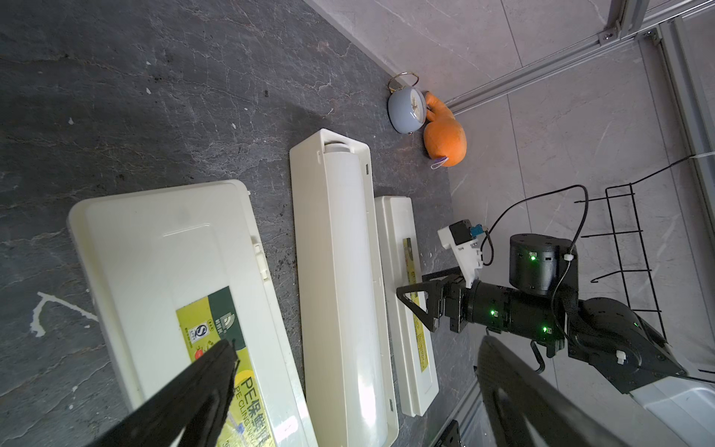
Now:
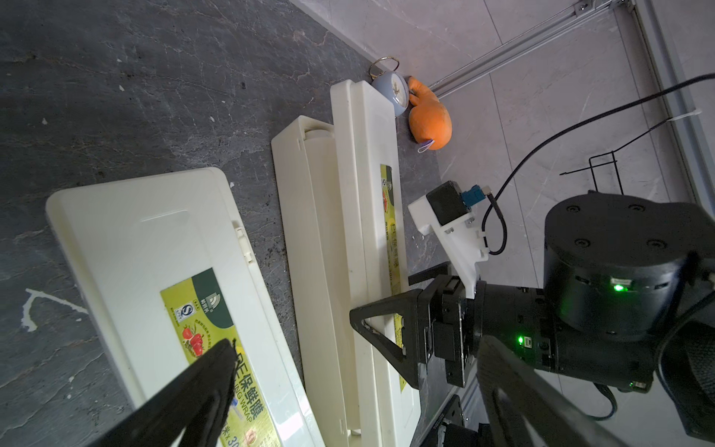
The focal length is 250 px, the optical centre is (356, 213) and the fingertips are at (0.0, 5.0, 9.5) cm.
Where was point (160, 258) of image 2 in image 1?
[178, 274]
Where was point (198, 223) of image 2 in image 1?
[218, 239]
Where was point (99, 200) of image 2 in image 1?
[126, 212]
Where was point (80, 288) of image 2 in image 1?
[92, 295]
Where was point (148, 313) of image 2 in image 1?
[162, 333]
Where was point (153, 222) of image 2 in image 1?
[174, 237]
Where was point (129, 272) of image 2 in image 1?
[147, 288]
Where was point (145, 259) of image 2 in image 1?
[163, 274]
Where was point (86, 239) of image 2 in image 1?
[107, 252]
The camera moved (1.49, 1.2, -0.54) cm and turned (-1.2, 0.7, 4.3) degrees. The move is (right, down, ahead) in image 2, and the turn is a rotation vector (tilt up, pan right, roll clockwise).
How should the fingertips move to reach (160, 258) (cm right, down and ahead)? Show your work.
Same point in image 1: (178, 274)
Lens distortion: small
With the camera's turn undone = (178, 274) rotated by (1.2, -0.7, -4.3) degrees = (179, 282)
Shift in y = 282 - 258 = 24 px
Pixels from centre = 282 - 213 = 69 px
Depth = (focal length * move down - pixels from centre * move ahead) / shift = (250 * 1.2 - 69 * (-0.54)) / 24 = (300 - (-37.26)) / 24 = 337.26 / 24 = 14.1 cm
Right of the camera: about -11.1 cm
Down from the camera: about 2.3 cm
From the fingertips = (right, down, depth) - fingertips = (-11.1, 2.3, 14.1) - (0.0, 5.0, 9.5) = (-11.1, -2.7, 4.6) cm
Between the fingers? no
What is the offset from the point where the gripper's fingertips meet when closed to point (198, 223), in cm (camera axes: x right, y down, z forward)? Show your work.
Same point in image 1: (218, 239)
Lens distortion: small
With the camera's turn undone = (218, 239) rotated by (1.2, -0.7, -4.3) degrees = (216, 244)
Shift in y = 244 - 223 = 21 px
Pixels from centre = 244 - 213 = 31 px
Depth = (focal length * move down - pixels from centre * move ahead) / shift = (250 * 1.2 - 31 * (-0.54)) / 21 = (300 - (-16.74)) / 21 = 316.74 / 21 = 15.1 cm
Right of the camera = (x - centre x) * depth / focal length = (198 - 356) * 15.1 / 250 = -9.5 cm
Down from the camera = (y - centre y) * depth / focal length = (223 - 213) * 15.1 / 250 = 0.6 cm
From the fingertips = (right, down, depth) - fingertips = (-9.5, 0.6, 15.1) - (0.0, 5.0, 9.5) = (-9.5, -4.4, 5.6) cm
Between the fingers? no
